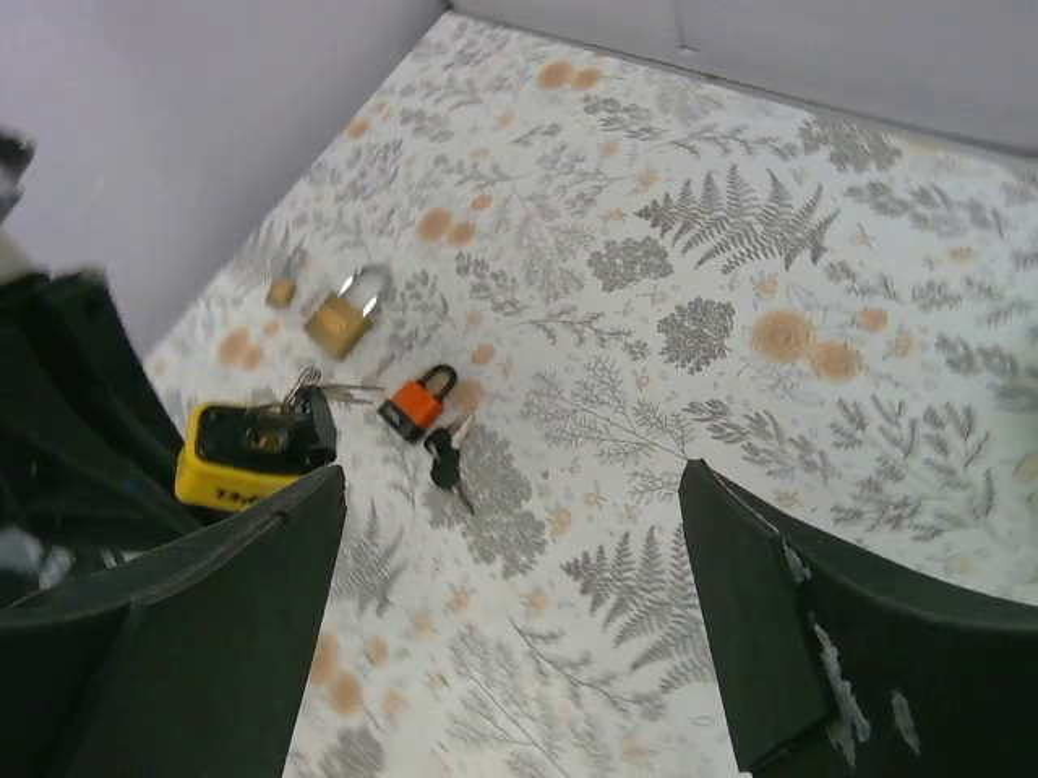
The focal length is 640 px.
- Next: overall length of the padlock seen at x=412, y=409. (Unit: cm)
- 7.1 cm
